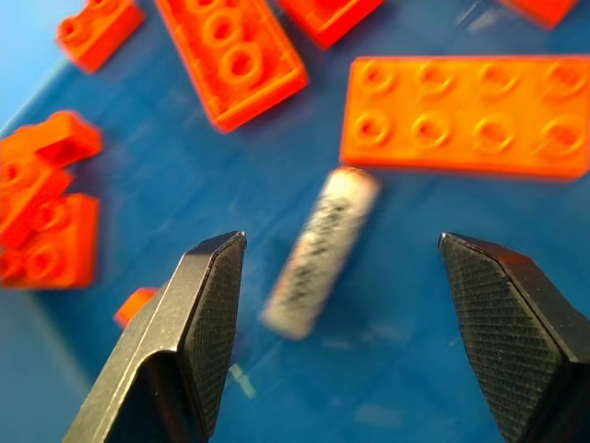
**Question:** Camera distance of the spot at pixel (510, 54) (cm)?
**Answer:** 10.2

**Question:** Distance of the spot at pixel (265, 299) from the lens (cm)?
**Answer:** 11.0

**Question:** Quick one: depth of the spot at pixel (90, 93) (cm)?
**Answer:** 14.3

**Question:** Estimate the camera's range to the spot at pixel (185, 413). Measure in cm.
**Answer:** 6.4

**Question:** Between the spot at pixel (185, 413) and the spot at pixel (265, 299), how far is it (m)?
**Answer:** 0.048

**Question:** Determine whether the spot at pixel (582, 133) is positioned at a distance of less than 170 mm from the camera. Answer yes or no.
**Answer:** Yes

